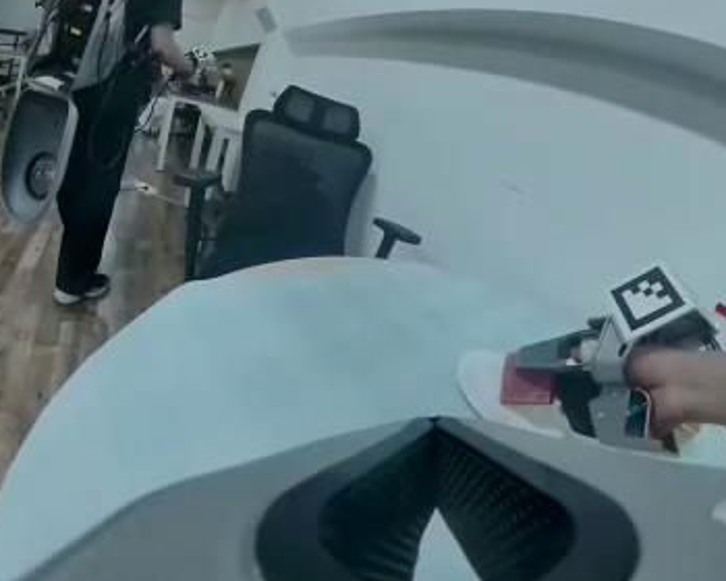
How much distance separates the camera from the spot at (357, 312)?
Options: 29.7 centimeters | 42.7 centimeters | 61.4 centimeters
42.7 centimeters
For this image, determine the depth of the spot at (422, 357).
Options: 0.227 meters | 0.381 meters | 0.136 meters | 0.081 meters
0.381 meters
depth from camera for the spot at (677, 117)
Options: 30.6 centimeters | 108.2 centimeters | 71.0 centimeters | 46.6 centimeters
46.6 centimeters
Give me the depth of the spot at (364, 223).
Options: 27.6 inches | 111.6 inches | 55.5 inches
55.5 inches
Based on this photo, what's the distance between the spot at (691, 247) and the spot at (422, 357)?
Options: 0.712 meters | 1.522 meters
0.712 meters
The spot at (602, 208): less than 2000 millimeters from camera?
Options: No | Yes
Yes
